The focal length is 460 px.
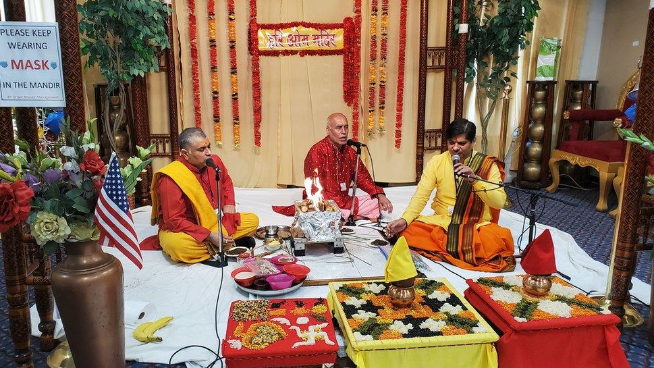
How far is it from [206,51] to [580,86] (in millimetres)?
4676

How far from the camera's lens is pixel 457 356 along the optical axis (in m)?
1.79

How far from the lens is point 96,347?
1.69 m

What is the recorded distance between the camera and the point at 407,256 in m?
1.92

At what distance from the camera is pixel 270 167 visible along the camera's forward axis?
5770mm

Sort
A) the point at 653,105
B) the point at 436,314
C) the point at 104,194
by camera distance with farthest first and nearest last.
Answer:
the point at 653,105 > the point at 436,314 > the point at 104,194

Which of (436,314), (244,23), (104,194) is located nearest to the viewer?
(104,194)

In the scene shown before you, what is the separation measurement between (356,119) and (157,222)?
9.48 feet

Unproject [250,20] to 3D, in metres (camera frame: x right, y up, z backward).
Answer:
(-0.88, 1.89, -5.38)

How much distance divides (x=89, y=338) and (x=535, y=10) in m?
5.46

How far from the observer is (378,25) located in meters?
5.51

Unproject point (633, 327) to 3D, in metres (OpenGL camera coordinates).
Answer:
(1.68, -0.79, -2.54)

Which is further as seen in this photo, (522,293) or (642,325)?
(642,325)

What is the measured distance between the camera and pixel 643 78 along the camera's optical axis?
7.70ft

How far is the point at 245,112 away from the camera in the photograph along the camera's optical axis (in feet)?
18.4

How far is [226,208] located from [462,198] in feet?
5.73

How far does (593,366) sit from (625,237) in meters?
0.84

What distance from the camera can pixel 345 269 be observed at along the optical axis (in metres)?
3.09

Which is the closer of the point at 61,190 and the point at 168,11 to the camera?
the point at 61,190

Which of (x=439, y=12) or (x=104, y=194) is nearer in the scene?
(x=104, y=194)

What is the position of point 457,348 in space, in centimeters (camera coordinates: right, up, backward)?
(50, -63, -178)

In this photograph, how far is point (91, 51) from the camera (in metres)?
4.57

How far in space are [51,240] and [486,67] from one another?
5.24 metres
